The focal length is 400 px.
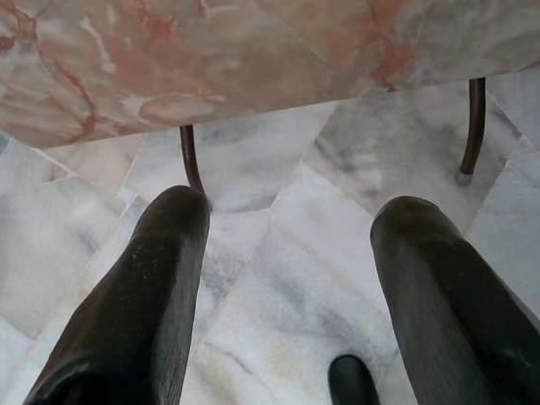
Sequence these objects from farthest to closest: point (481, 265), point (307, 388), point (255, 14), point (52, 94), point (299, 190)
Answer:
1. point (299, 190)
2. point (307, 388)
3. point (52, 94)
4. point (255, 14)
5. point (481, 265)

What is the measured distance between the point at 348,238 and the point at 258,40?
400 millimetres

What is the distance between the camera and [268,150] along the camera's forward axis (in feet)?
2.515

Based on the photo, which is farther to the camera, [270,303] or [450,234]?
[270,303]

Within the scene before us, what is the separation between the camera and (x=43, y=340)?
72.9 cm

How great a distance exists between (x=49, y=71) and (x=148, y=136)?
0.403 m

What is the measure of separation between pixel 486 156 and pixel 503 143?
39 millimetres

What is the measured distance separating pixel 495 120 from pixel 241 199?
48.6cm

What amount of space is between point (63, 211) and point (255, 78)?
55.6 centimetres

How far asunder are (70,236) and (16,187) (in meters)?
0.186

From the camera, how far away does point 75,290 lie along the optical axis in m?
0.746

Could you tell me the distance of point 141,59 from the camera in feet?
1.345

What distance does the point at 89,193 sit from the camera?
80.2 centimetres

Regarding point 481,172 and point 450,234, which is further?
point 481,172

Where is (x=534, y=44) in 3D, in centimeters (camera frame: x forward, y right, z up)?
(44.6, 29.7, 17.7)

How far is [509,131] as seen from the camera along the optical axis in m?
0.712

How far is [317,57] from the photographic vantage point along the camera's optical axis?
0.434 meters

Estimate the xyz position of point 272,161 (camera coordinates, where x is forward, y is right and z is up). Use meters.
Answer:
(0.758, 0.004, 0.078)

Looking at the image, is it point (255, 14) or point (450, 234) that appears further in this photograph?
point (255, 14)

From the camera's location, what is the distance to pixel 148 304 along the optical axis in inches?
2.36

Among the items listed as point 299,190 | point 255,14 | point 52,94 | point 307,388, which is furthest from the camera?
point 299,190

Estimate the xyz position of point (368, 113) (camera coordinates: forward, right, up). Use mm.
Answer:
(758, 188, 170)

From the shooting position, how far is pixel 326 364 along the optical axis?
2.102ft
